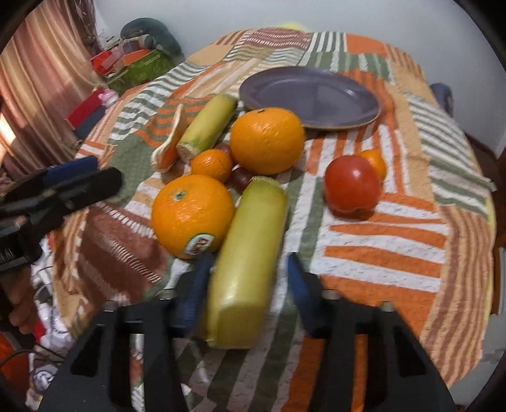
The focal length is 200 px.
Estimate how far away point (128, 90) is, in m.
0.371
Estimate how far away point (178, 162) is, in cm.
20.6
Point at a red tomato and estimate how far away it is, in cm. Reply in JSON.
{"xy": [351, 187], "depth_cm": 12.5}
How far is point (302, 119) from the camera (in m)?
0.196
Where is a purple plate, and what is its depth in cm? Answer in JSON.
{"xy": [310, 95], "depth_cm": 23.0}
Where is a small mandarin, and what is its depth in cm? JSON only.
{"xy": [211, 165], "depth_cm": 15.8}
